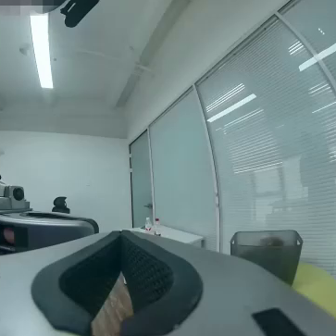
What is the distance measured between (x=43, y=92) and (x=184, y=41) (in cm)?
261.4

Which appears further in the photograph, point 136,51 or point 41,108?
point 41,108

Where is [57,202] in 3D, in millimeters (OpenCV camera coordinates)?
(-1732, 603, 1760)

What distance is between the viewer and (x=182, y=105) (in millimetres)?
1703

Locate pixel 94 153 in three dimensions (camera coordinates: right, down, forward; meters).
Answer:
(-1.536, -0.314, 2.676)

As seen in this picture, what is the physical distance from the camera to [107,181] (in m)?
2.728

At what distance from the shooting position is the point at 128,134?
10.220ft

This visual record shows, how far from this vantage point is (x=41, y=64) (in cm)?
97.0

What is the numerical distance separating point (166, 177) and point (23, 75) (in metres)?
3.159

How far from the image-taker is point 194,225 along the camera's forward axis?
1.499 metres

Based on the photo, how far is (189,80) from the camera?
1581mm

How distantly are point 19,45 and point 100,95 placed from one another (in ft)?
6.547

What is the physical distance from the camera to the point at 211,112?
54.48 inches

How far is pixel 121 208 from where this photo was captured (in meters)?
2.785

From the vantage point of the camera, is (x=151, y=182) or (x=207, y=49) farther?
(x=151, y=182)

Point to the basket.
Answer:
[267, 250]

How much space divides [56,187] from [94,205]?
876mm

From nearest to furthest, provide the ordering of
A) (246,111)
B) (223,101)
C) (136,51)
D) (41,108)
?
(246,111) < (223,101) < (136,51) < (41,108)
